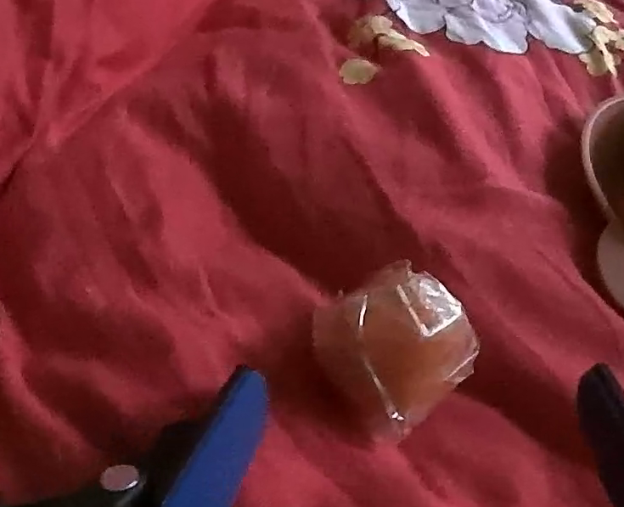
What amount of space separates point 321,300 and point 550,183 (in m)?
0.101

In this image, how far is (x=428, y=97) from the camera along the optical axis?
20.3 cm

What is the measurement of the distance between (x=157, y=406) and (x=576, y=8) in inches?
12.66

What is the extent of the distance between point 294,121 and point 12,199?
0.385 feet

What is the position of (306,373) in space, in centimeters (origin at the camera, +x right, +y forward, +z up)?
(-0.2, 14.2, -3.3)

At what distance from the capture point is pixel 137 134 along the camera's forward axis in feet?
0.661

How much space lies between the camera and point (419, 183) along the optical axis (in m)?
0.176

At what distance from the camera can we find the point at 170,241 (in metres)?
0.171

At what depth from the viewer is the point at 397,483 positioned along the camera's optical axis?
0.394 feet

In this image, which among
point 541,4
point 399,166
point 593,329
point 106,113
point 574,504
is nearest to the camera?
point 574,504

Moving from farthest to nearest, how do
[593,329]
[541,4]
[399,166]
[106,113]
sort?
[541,4]
[106,113]
[399,166]
[593,329]

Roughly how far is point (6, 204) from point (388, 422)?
16.3cm

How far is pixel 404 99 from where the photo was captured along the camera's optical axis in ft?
0.669

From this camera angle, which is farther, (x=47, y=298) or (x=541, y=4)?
(x=541, y=4)

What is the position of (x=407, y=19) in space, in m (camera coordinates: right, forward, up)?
(0.047, 0.256, 0.125)

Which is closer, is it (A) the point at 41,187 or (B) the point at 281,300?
(B) the point at 281,300

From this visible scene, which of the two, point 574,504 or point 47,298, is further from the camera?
point 47,298

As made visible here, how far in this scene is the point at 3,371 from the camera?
0.467 feet

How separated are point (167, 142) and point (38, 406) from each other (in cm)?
11.2

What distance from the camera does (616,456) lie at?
0.259ft

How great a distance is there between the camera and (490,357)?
0.142 meters

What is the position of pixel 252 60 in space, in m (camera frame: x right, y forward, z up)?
(-0.030, 0.228, 0.087)

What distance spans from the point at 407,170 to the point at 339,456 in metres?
0.101
